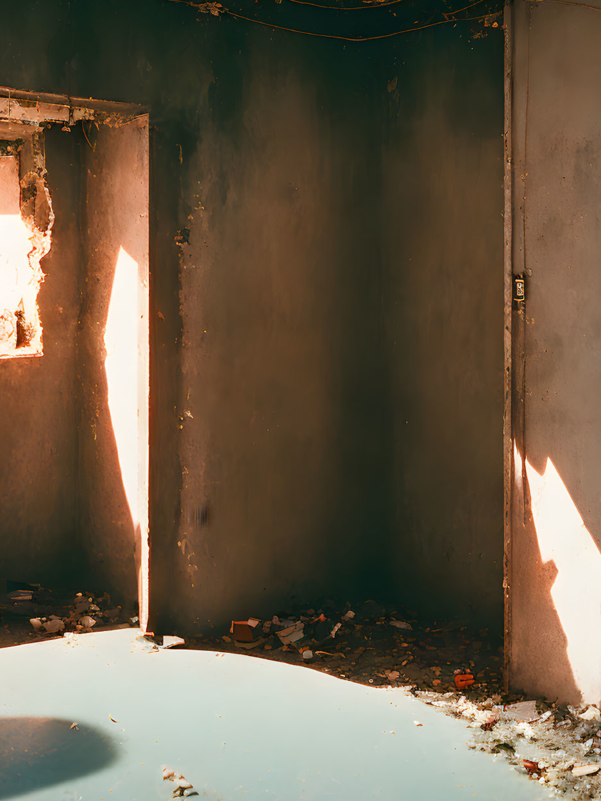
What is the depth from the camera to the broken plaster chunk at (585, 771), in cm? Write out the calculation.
Edges: (570, 772), (600, 768)
True size across the line of sight ≈ 10.2 cm
Size in pixels = √((600 - 570)² + (772 - 768)²) = 30 px
Focal length ≈ 850 px
Distance from the camera = focal length × true size / size in pixels = 850 × 10.2 / 30 = 289.0 cm
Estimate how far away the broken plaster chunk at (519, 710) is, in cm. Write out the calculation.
Edges: (504, 716), (537, 711)
True size across the line of sight ≈ 13.3 cm
Size in pixels = √((537 - 504)² + (716 - 711)²) = 33 px
Distance from the camera = focal length × true size / size in pixels = 850 × 13.3 / 33 = 342.6 cm
